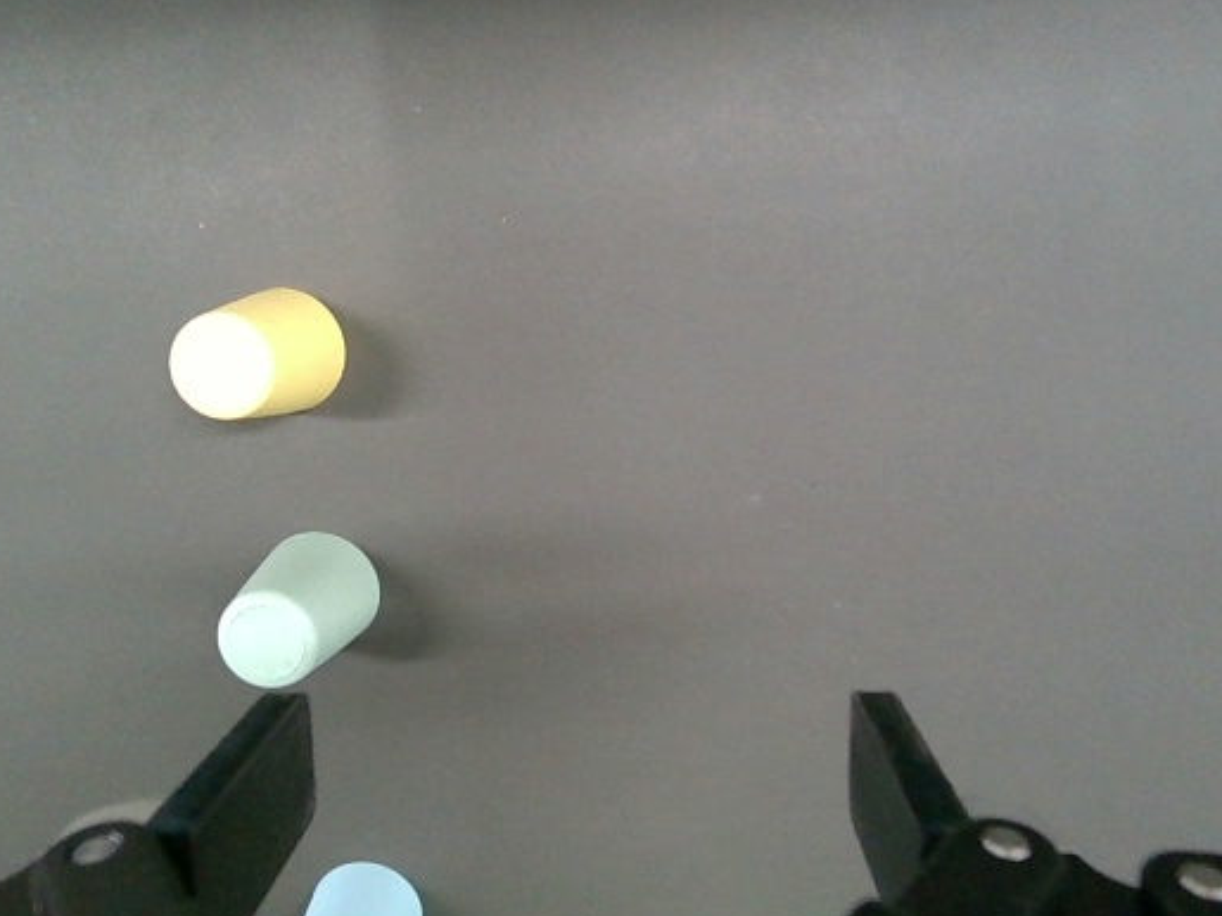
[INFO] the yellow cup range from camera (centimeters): 48.0
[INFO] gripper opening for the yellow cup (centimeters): 6.4
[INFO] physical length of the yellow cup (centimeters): 9.9
